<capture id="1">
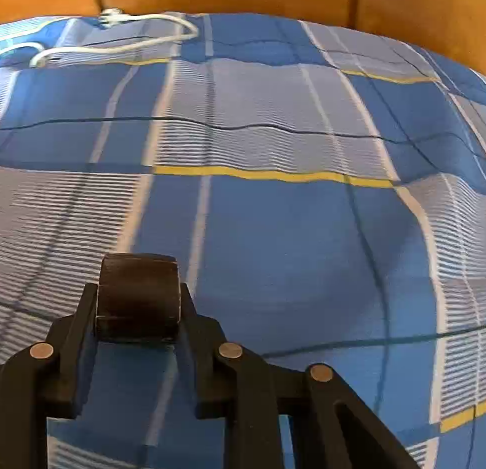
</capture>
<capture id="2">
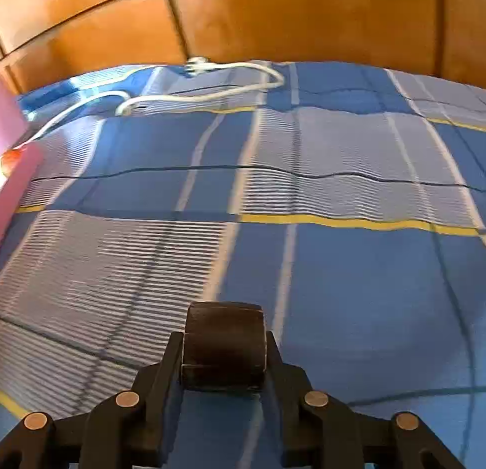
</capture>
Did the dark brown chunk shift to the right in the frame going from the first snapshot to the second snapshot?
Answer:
Yes
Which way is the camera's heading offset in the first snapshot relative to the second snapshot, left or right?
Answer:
Right
